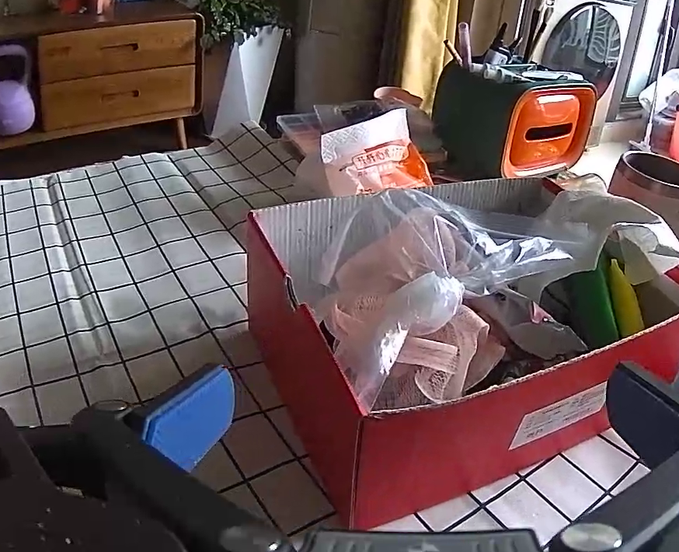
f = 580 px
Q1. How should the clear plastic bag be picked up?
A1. Pinch a loose fold gently and lift

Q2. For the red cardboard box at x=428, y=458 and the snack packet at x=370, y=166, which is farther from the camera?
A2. The snack packet.

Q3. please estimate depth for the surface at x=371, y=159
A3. Roughly 58.1 cm.

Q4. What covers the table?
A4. A white cloth with black grid lines

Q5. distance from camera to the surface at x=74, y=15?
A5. Roughly 152.6 cm.

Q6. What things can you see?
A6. Open box, plastic bag, pink cloth, packet, green and orange holder, wooden cabinet, plant

